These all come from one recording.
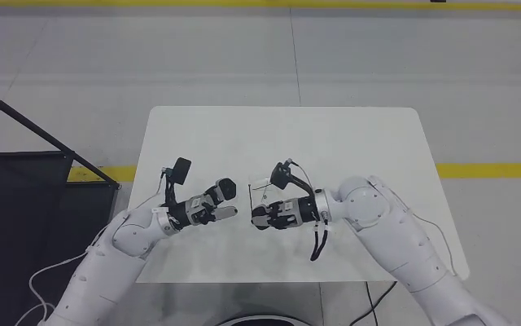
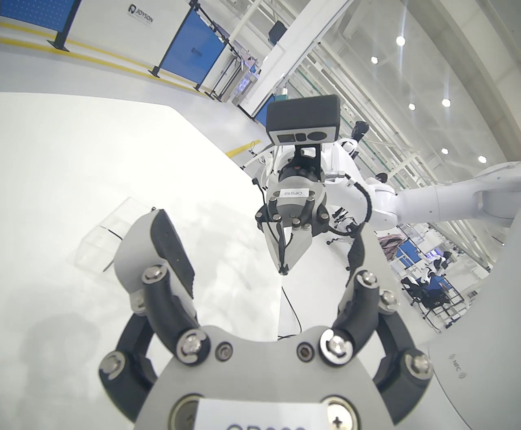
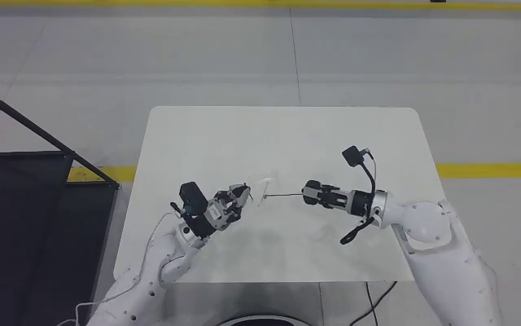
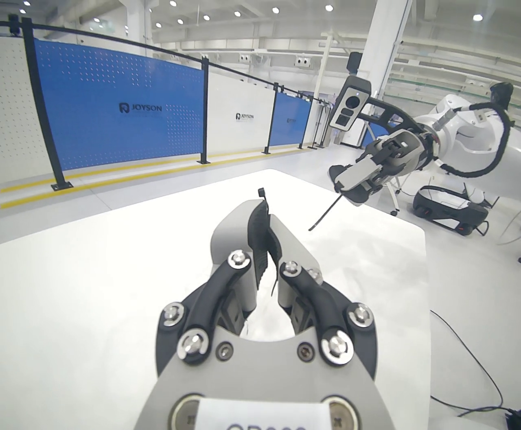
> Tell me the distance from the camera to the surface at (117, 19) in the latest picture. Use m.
3.56 meters
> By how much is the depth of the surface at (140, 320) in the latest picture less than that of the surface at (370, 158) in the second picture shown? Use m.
4.76 meters
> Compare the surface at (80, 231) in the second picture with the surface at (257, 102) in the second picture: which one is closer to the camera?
The surface at (80, 231) in the second picture
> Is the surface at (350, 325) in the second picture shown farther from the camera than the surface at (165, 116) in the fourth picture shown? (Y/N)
N
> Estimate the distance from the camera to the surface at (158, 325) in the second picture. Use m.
0.07 meters
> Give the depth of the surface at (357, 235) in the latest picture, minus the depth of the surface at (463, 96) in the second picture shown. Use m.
-3.00 meters
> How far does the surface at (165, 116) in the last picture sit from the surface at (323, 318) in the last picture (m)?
2.33 meters
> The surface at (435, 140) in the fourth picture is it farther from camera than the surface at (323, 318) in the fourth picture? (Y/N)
Y
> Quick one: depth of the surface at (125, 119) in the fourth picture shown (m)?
1.65 meters
